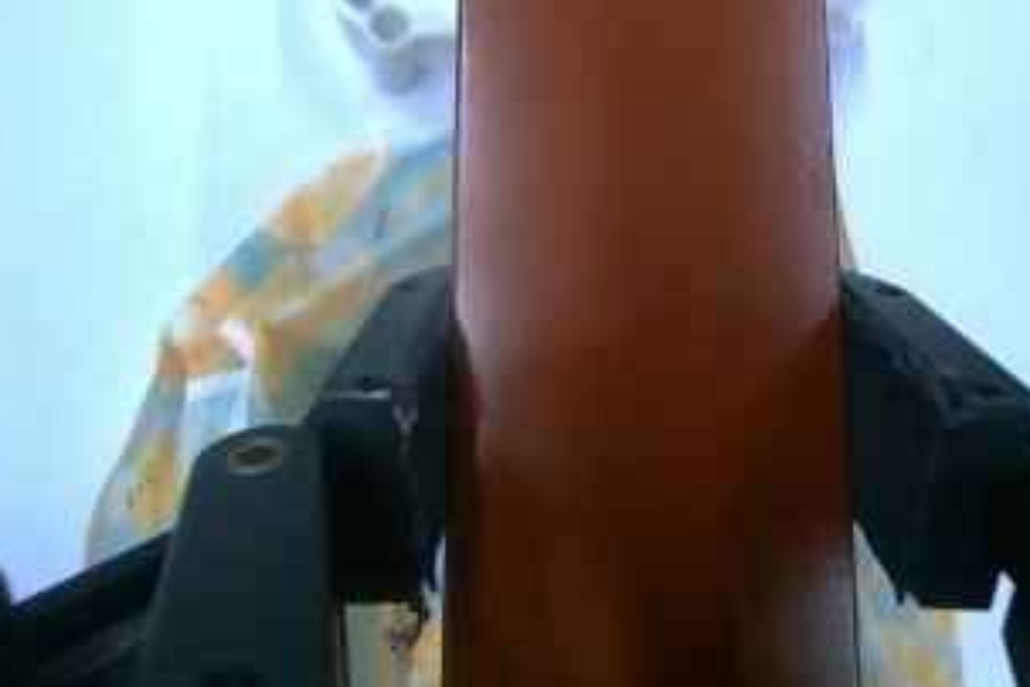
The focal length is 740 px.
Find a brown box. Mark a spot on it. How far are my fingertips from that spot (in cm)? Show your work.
Where the fingertips would meet: at (624, 334), depth ≈ 11.2 cm
Brown box: at (637, 307), depth ≈ 8.3 cm
Ahead = object depth − fingertip depth = 8.3 − 11.2 = -2.9 cm
Right of the fingertips ≈ -0.1 cm
Down from the fingertips ≈ -0.5 cm
Straight-line distance = √(ahead² + right² + down²) = √((-2.9)² + (-0.1)² + (-0.5)²) = 2.9 cm
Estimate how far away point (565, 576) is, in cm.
7.8
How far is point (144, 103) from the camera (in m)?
0.259
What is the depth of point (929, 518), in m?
0.070
